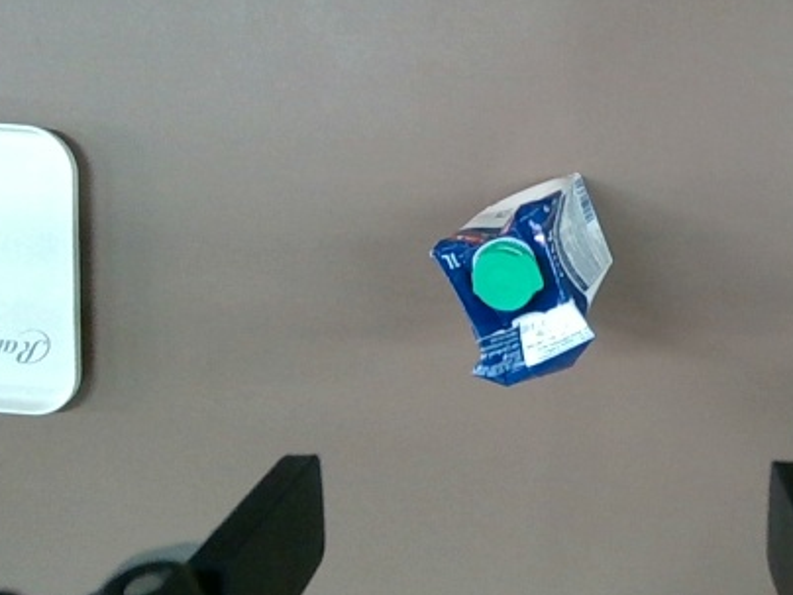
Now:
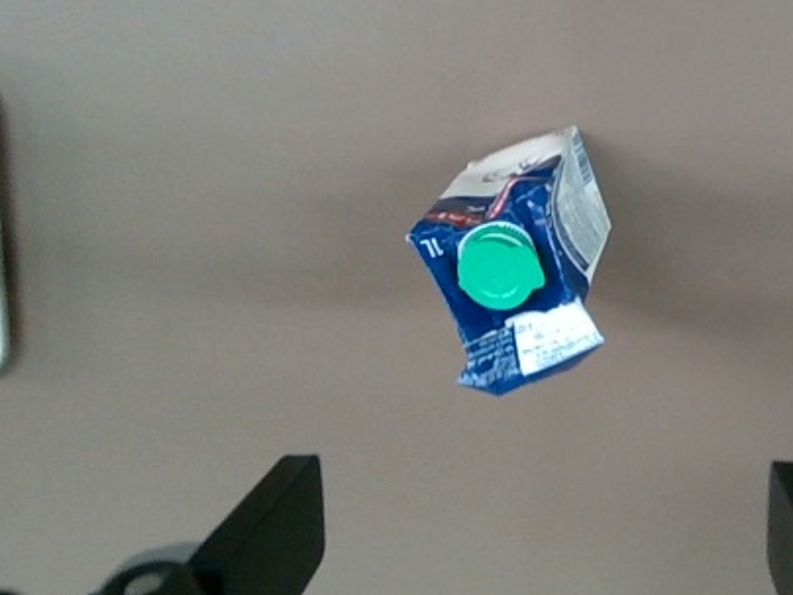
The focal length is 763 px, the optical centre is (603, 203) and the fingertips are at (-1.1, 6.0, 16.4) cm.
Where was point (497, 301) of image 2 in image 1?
[505, 304]
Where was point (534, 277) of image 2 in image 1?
[535, 282]
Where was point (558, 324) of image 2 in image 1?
[556, 323]
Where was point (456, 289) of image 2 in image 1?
[471, 295]
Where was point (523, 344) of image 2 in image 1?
[526, 341]
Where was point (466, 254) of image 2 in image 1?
[478, 264]
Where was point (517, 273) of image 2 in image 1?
[520, 279]
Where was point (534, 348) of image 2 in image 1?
[536, 344]
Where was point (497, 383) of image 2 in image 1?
[505, 375]
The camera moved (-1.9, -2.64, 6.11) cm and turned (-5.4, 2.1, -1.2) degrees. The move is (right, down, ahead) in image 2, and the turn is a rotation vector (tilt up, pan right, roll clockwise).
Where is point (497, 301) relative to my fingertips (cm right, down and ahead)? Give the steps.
In image 1: (505, 304)
Lens distortion: small
With the camera's turn undone = (505, 304) rotated by (5.4, -2.1, 1.2) degrees = (476, 230)
Shift in y = 230 - 301 = -71 px
Pixels from centre = 230 - 203 = 27 px
Depth = (focal length · move down - pixels from centre · move ahead) / shift = (763 · (-2.64) - 27 · 6.11) / (-71) = (-2014.32 - 164.97) / (-71) = -2179.29 / (-71) = 30.7 cm
Right of the camera = (x - centre x) · depth / focal length = (497 - 603) · 30.7 / 763 = -4.3 cm
Down from the camera = (y - centre y) · depth / focal length = (301 - 203) · 30.7 / 763 = 3.9 cm
Offset = (right, down, depth) - fingertips = (-4.3, 3.9, 30.7) - (-1.1, 6.0, 16.4) = (-3.2, -2.1, 14.3) cm
Is that point where the fingertips would close? no
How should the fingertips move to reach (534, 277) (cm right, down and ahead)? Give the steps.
In image 1: (535, 282)
Lens distortion: small
With the camera's turn undone = (535, 282) rotated by (5.4, -2.1, 1.2) degrees = (506, 208)
Shift in y = 208 - 277 = -69 px
Pixels from centre = 208 - 203 = 5 px
Depth = (focal length · move down - pixels from centre · move ahead) / shift = (763 · (-2.64) - 5 · 6.11) / (-69) = (-2014.32 - 30.55) / (-69) = -2044.87 / (-69) = 29.6 cm
Right of the camera = (x - centre x) · depth / focal length = (534 - 603) · 29.6 / 763 = -2.7 cm
Down from the camera = (y - centre y) · depth / focal length = (277 - 203) · 29.6 / 763 = 2.9 cm
Offset = (right, down, depth) - fingertips = (-2.7, 2.9, 29.6) - (-1.1, 6.0, 16.4) = (-1.6, -3.1, 13.2) cm
Is that point where the fingertips would close? no
